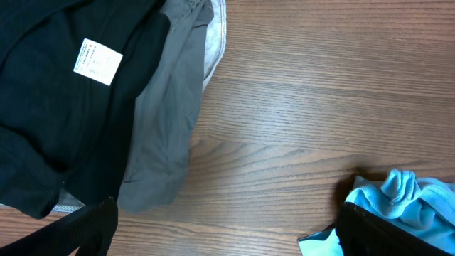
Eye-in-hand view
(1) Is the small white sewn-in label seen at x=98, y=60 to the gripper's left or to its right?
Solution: left
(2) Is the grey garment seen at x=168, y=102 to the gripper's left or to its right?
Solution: left
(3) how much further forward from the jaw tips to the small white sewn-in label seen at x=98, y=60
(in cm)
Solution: 10.8
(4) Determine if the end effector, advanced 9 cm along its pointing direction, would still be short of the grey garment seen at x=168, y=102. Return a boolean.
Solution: true
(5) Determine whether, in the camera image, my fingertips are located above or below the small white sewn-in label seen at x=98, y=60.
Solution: below
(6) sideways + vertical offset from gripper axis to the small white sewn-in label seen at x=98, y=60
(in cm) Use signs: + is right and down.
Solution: [-9.8, -4.2]
